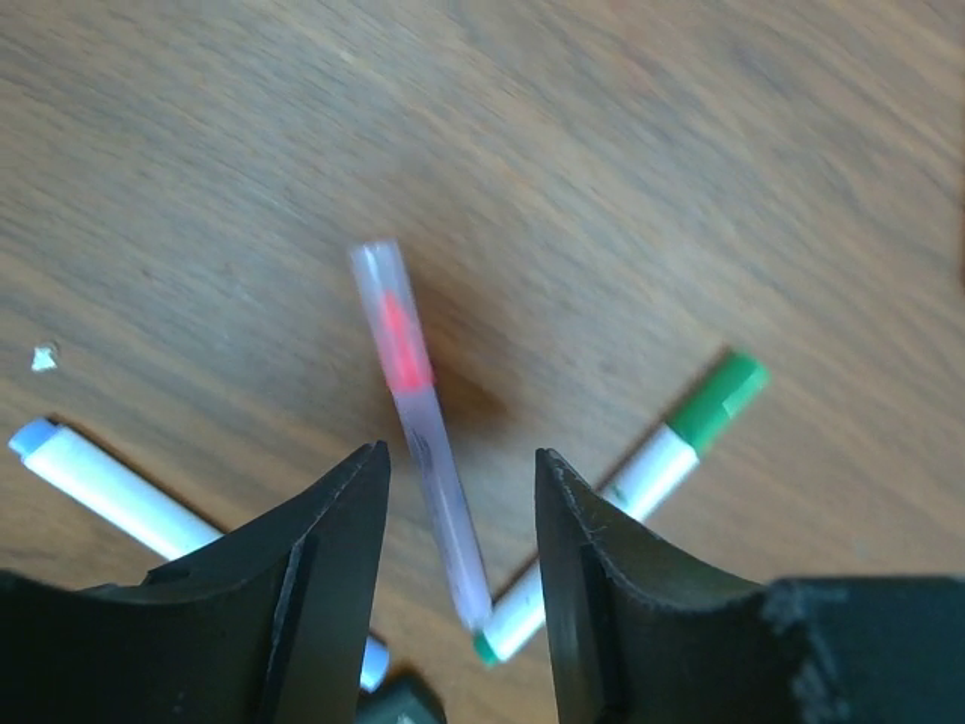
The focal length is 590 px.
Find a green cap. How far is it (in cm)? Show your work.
Position in the image: (709, 411)
Edge pixels: (683, 438), (755, 359)
Apparent span = sqrt((755 - 683)^2 + (438 - 359)^2) = 107 px
True span: about 3.0 cm
Distance from the camera = focal length * true span / apparent span = 590 * 3.0 / 107 = 16.5 cm
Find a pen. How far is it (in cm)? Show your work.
Position in the image: (380, 275)
Edge pixels: (408, 441), (446, 430)
Apparent span = sqrt((446 - 408)^2 + (441 - 430)^2) = 40 px
True span: about 1.1 cm
Distance from the camera = focal length * true span / apparent span = 590 * 1.1 / 40 = 16.2 cm
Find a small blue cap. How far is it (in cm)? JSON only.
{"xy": [35, 433], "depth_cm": 15.2}
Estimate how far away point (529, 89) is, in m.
0.146
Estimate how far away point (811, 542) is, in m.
0.191
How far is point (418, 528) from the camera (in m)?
0.177
